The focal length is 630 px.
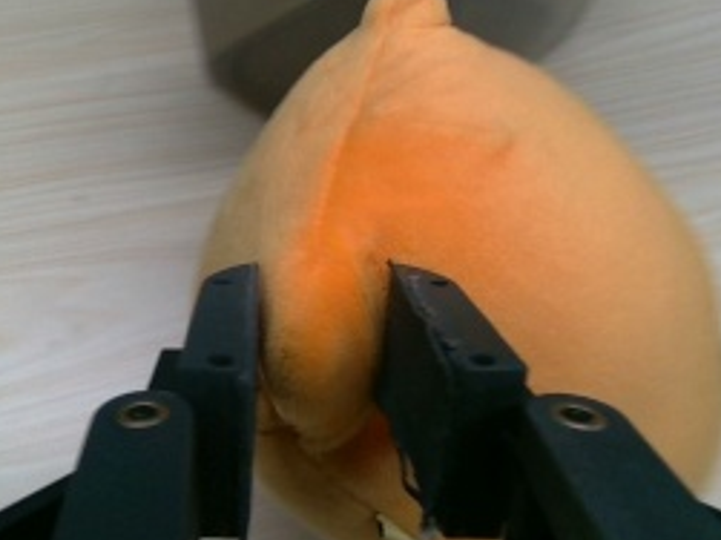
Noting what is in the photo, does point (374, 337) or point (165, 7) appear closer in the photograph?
point (374, 337)

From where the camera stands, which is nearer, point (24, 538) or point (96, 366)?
point (24, 538)

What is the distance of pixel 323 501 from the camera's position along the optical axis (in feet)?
0.392

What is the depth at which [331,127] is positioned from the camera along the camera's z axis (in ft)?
0.395

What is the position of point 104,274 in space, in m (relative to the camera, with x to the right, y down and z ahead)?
(-0.102, 0.002, 0.237)

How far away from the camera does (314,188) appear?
0.373ft

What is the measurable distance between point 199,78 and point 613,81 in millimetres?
218

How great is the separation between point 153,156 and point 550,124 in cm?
19.8

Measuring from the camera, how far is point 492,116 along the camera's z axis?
4.99 inches

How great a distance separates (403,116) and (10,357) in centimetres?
17.1

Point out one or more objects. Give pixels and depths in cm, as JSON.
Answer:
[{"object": "plush", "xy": [498, 213], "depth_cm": 11.9}]

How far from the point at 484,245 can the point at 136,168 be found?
0.666 feet

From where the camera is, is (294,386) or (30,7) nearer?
(294,386)

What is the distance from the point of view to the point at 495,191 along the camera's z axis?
12.0 centimetres

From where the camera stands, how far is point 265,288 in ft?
0.348

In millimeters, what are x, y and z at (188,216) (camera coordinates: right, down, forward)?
(-74, -23, 260)

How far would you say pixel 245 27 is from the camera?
26.7 cm

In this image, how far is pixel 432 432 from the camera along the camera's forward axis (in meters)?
0.083
